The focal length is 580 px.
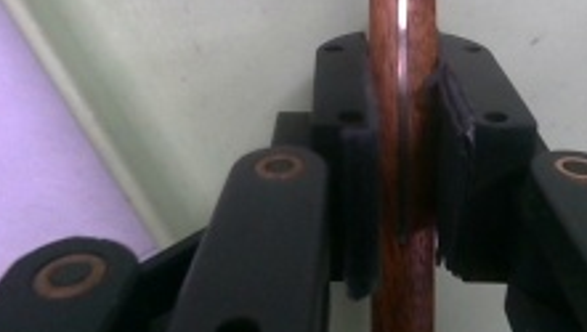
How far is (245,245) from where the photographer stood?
64 millimetres

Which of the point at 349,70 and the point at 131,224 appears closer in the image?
the point at 349,70

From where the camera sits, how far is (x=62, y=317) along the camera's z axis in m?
0.06

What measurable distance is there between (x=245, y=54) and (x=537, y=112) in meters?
0.06

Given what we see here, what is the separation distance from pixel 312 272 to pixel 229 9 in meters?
0.06

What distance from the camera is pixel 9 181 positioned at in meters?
0.11

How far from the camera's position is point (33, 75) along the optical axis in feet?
0.35

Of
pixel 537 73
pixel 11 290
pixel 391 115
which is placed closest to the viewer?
pixel 11 290

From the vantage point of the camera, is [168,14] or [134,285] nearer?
[134,285]

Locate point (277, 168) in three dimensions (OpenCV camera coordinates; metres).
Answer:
(-0.002, 0.000, 0.078)

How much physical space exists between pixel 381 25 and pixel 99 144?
52 millimetres

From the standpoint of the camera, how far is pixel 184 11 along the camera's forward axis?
0.10m

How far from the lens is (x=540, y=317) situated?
73 millimetres

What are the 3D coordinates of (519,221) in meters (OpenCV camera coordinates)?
(0.031, 0.008, 0.076)

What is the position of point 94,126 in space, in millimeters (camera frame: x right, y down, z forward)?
(-34, -7, 102)

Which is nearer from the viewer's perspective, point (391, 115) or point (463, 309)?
point (391, 115)

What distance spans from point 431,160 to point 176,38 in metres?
0.05

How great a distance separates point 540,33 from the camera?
0.353 ft

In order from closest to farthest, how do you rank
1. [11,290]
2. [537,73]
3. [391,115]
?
[11,290], [391,115], [537,73]

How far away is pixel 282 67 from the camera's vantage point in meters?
0.11

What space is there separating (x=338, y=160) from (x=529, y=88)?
0.05 m

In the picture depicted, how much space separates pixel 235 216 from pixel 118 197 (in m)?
0.05

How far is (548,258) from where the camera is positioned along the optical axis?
0.07 meters
